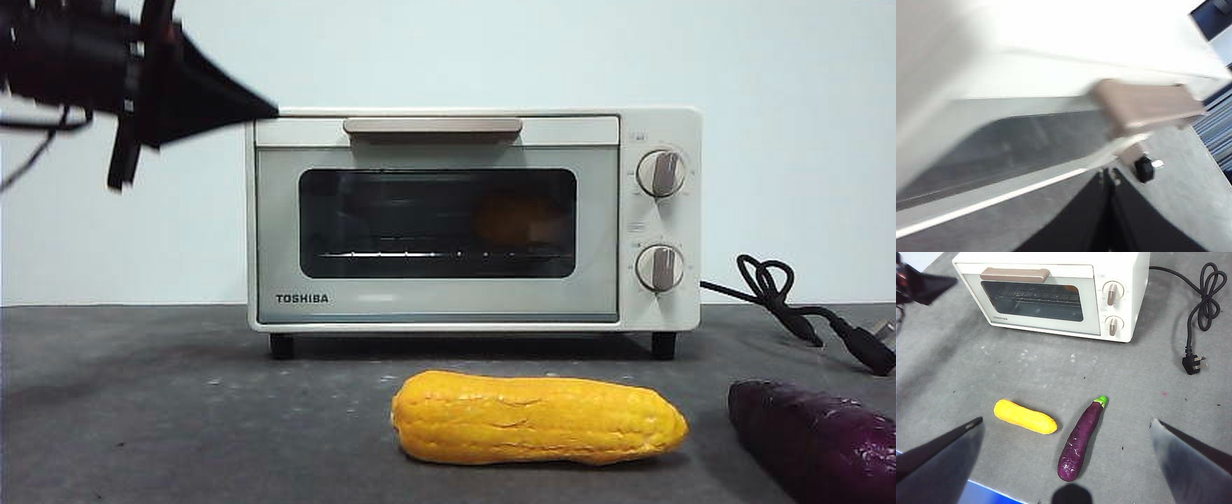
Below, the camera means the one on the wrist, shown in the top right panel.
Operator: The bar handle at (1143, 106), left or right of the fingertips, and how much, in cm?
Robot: Looks like 1.7 centimetres right.
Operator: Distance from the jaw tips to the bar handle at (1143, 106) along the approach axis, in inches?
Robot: Something like 3.8 inches.
